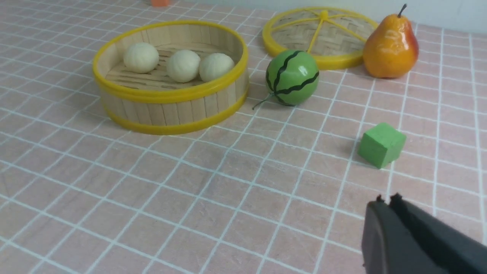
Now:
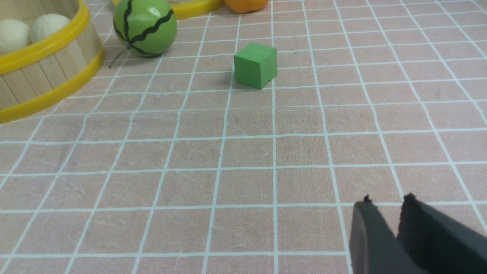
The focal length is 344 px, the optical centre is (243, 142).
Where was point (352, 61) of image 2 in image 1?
[476, 165]
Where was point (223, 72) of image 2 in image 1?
[347, 138]
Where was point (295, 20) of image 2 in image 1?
[429, 99]
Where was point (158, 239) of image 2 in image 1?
out of view
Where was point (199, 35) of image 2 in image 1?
[332, 92]
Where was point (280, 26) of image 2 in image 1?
[412, 103]
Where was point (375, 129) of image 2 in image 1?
hidden
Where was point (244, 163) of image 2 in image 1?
[348, 242]
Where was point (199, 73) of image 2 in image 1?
[325, 133]
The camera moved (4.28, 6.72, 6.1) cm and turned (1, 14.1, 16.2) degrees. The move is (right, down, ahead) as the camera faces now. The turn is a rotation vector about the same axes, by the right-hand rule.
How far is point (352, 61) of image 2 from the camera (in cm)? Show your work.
In image 1: (476, 165)
Lens distortion: small
With the camera's turn undone = (476, 165) rotated by (-1, -14.1, -16.2) degrees = (368, 121)
Shift in y = 121 - 61 = 60 px
Pixels from centre = 121 - 142 = -21 px
Depth = (focal length * move down - pixels from centre * move ahead) / shift = (344 * 6.72 - (-21) * 6.1) / 60 = (2311.68 - (-128.1)) / 60 = 2439.78 / 60 = 40.7 cm
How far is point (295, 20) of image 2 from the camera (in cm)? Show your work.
In image 1: (429, 99)
Lens distortion: small
With the camera's turn undone = (429, 99) rotated by (-1, -14.1, -16.2) degrees = (315, 74)
Shift in y = 74 - 20 = 54 px
Pixels from centre = 74 - 142 = -68 px
Depth = (focal length * move down - pixels from centre * move ahead) / shift = (344 * 6.72 - (-68) * 6.1) / 54 = (2311.68 - (-414.8)) / 54 = 2726.48 / 54 = 50.5 cm
